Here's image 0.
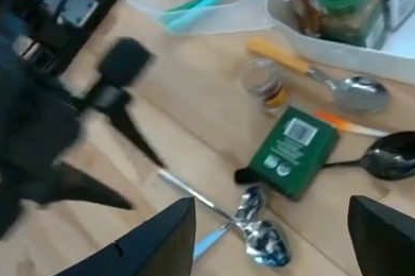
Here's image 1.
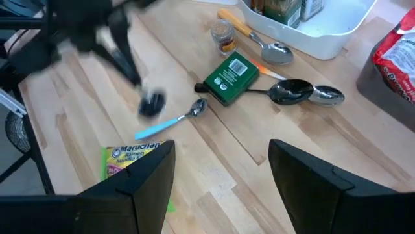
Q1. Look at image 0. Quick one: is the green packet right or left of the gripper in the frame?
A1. Right

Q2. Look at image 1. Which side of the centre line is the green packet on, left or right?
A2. Left

